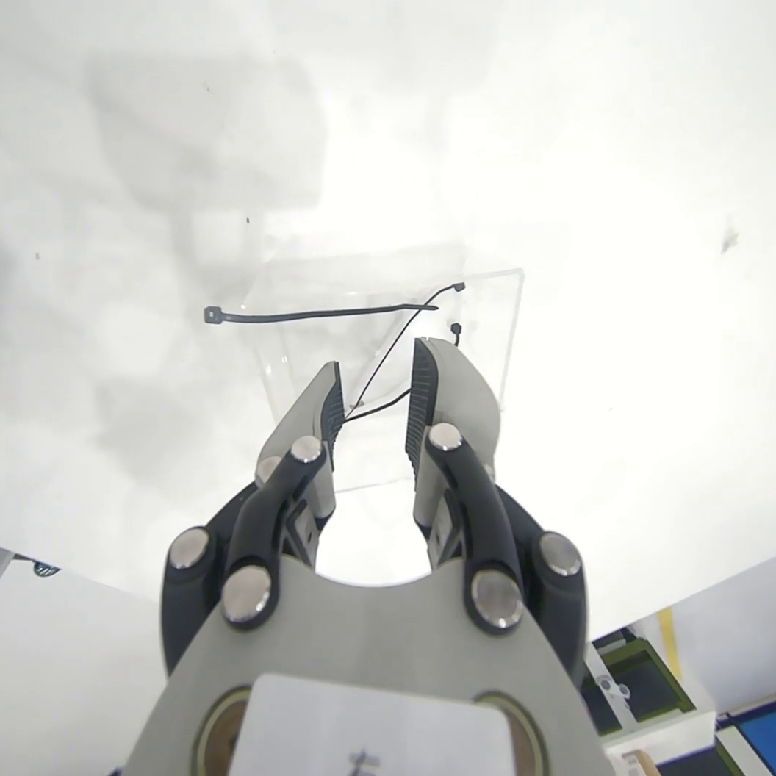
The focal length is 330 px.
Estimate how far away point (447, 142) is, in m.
0.123
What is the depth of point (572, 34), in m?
0.113
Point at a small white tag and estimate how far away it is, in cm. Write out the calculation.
Position in the image: (302, 726)
Edges: (242, 724), (508, 724)
Size in pixels = 508 - 242 = 266 px
Actual size ≈ 3.8 cm
Depth = focal length · actual size / size in pixels = 330 · 3.8 / 266 = 4.7 cm
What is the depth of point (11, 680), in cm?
131.5
